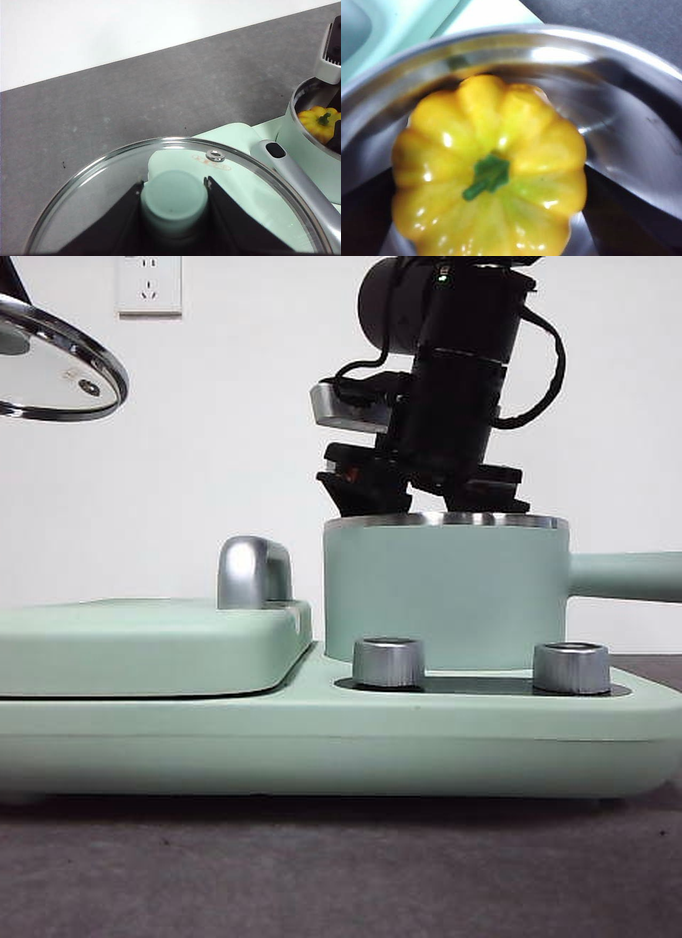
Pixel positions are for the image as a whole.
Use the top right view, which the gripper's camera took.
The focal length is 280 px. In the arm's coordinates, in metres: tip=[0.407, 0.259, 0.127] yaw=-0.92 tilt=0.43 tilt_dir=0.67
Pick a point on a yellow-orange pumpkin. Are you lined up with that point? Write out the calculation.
Yellow-orange pumpkin: pixel (488, 168)
Spot straight below the gripper: (490, 172)
Offset right in the picture ≈ -0.001 m
Offset up in the picture ≈ 0.007 m
Picture right, in the arm's axes = (cos(yaw), sin(yaw)) = (cos(-0.92), sin(-0.92)) = (0.606, -0.796)
Picture up, in the arm's axes = (-sin(yaw), cos(yaw)) = (0.796, 0.606)
Move = offset right × picture right + offset up × picture up = -0.001 × (0.606, -0.796) + 0.007 × (0.796, 0.606) = (0.005, 0.005) m
Goal = tip + move = (0.407, 0.259) + (0.005, 0.005) = (0.412, 0.264) m
Distance to move = √(0.005² + 0.005²) = 0.007 m
Lined up (within 0.02 m)? 0.007 < 0.02, so yes
